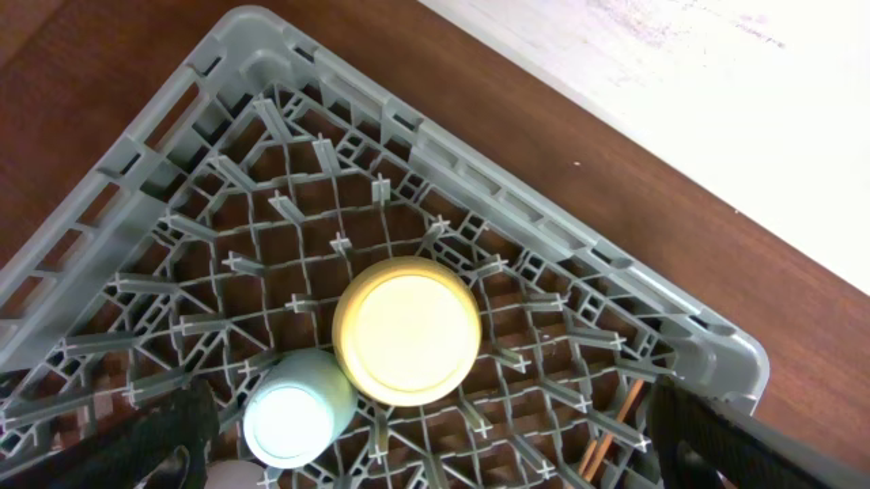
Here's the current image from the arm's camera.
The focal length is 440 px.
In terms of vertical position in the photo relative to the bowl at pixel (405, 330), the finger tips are further down.
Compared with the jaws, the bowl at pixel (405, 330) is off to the left.
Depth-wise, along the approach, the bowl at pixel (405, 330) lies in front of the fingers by 0.183 m.
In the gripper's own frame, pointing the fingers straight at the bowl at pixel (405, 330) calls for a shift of 0.021 m to the left and 0.119 m down.
